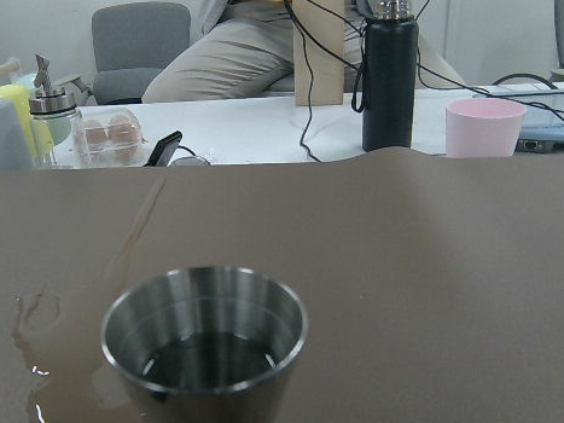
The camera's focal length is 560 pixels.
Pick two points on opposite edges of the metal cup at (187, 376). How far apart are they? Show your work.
Actual span ≈ 4.2 cm
Opposite edges: (101, 343), (274, 409)
Apparent span = sqrt((274 - 101)^2 + (409 - 343)^2) = 185 px
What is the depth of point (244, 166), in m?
0.543
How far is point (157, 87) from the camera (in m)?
1.310
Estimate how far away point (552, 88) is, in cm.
98.0
